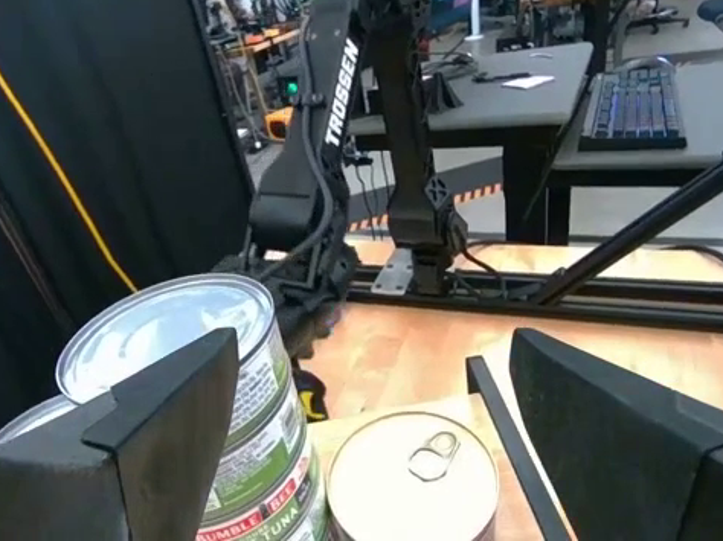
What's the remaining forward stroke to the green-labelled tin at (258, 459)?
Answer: Approx. 0.057 m.
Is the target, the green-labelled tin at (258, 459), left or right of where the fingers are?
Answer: The answer is left.
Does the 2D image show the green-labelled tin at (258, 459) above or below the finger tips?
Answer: In the 2D image, the green-labelled tin at (258, 459) is below the finger tips.
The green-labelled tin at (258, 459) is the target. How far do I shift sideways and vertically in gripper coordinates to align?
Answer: Go 0.036 m left and 0.077 m down.
